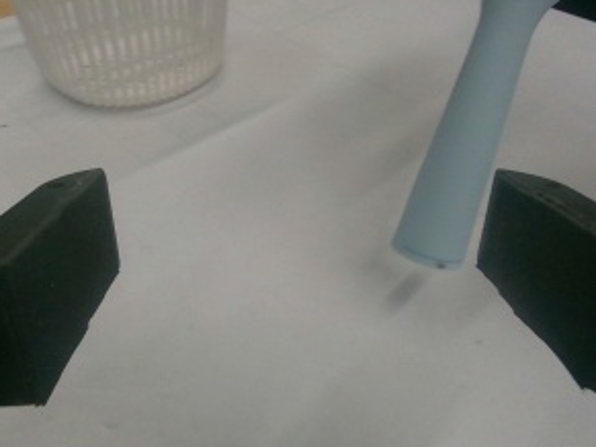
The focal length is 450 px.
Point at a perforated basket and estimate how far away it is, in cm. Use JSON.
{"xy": [123, 31], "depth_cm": 24.6}
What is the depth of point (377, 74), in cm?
34.7
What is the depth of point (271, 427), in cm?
16.4
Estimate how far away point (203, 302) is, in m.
0.20
